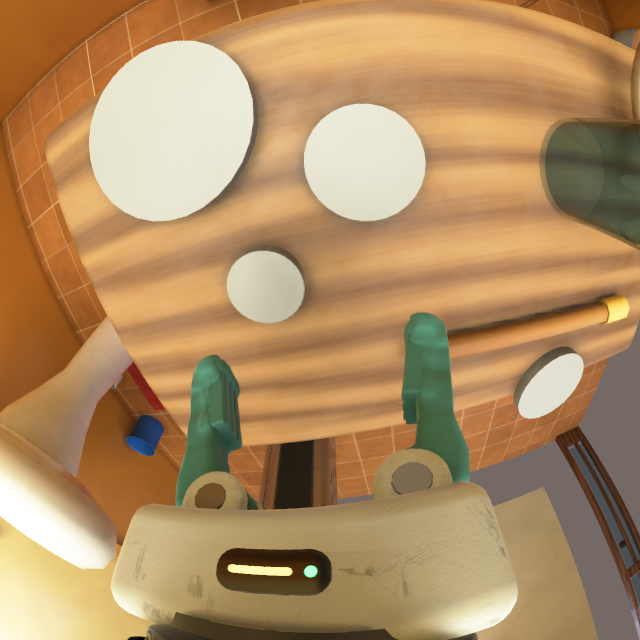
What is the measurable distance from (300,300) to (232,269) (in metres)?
0.05

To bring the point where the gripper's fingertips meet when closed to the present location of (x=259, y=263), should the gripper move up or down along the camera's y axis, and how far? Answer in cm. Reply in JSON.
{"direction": "up", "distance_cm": 5.3}

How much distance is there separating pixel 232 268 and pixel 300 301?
0.176 feet

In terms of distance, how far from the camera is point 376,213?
17.7 centimetres

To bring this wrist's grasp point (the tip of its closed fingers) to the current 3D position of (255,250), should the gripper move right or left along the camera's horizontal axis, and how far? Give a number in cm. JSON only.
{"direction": "left", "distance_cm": 4.2}

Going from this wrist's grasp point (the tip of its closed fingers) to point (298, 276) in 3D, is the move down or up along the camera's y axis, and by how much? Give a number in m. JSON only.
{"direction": "up", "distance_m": 0.045}

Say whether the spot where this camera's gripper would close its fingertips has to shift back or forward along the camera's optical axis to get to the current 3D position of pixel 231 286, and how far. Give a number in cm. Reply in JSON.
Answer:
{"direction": "forward", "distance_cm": 8.1}

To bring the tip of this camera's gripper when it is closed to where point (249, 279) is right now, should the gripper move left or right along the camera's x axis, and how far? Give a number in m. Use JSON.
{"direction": "left", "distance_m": 0.048}

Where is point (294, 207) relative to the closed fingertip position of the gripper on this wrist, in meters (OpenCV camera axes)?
(-0.016, -0.091, 0.067)

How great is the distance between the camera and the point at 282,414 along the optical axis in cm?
28.9

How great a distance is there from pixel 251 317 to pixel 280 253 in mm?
54

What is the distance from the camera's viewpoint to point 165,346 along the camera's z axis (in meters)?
0.25

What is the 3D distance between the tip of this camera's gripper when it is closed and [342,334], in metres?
0.12

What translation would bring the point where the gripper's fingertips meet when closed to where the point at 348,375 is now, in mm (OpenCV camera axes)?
(27, 35, 140)

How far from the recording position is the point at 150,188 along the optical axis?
0.17m

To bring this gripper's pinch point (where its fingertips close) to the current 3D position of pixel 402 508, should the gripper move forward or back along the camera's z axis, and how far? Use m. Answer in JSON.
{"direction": "back", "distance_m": 0.083}

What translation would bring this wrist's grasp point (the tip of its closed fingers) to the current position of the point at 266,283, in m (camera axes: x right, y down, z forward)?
(-0.036, -0.040, 0.080)

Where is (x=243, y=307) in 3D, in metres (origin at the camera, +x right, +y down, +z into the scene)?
(-0.056, -0.009, 0.212)

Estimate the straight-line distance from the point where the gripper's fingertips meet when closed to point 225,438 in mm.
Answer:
50

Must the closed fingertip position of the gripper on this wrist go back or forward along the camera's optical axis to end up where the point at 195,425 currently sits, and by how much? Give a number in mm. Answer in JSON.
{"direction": "back", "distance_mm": 32}
